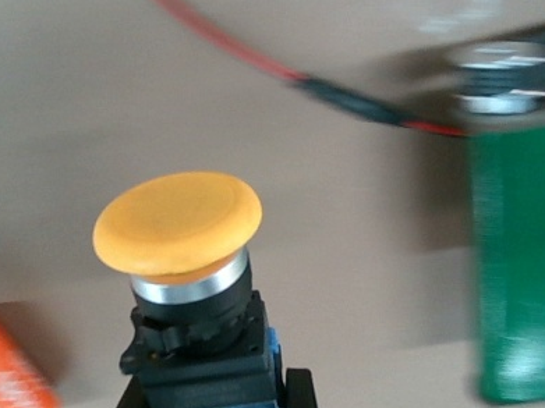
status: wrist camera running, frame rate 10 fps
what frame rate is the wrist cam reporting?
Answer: The wrist camera is reporting 10 fps.
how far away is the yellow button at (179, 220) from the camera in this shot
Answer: ~12.0cm
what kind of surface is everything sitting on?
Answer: A plain, light greyish-beige surface.
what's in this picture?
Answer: A yellow mushroom-head push button on a black switch body, with a green object with a metal end, a red wire and part of something orange around it.
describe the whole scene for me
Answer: A push button with a domed yellow cap, a silver collar and a black body stands near the bottom of the view. To the right is a green object with a metal end, and a red wire with a dark sleeved section runs across the top towards it. A bright orange object is partly visible at the lower left, and the background is a plain pale surface.
